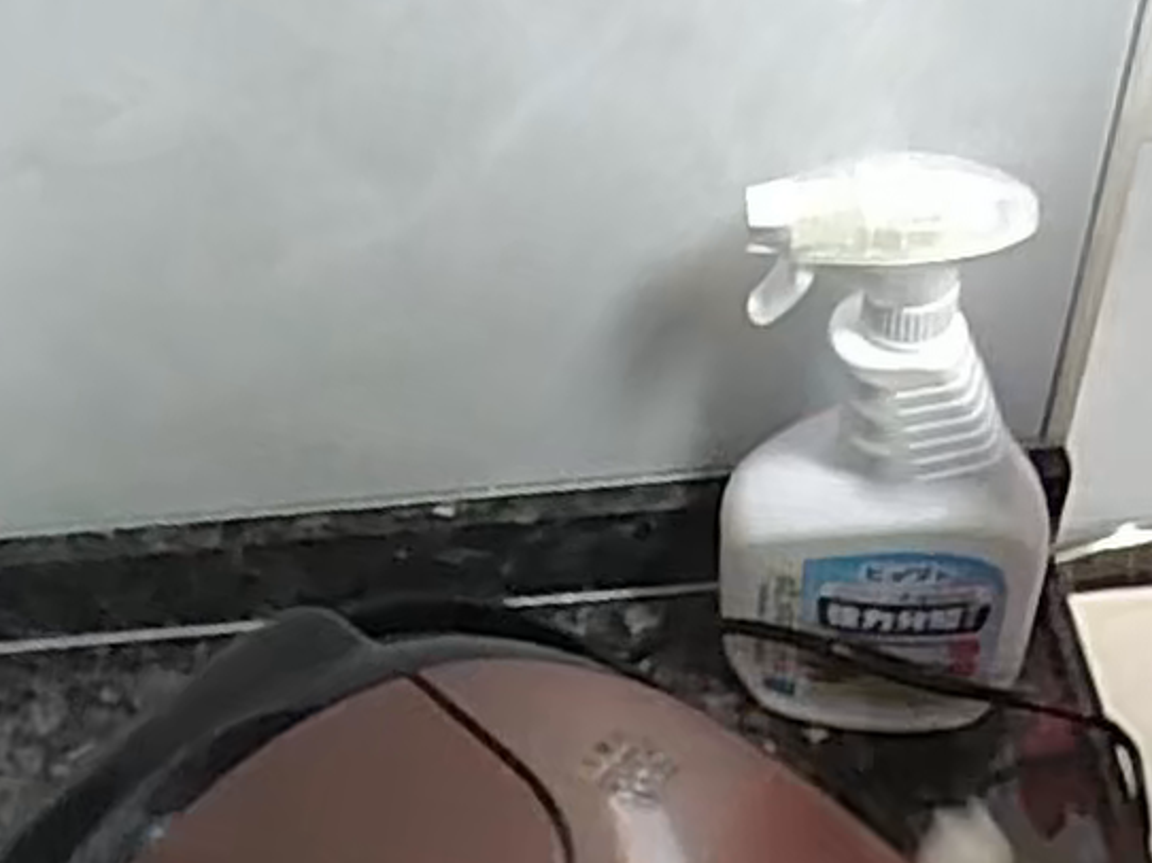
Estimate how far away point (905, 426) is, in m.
0.511
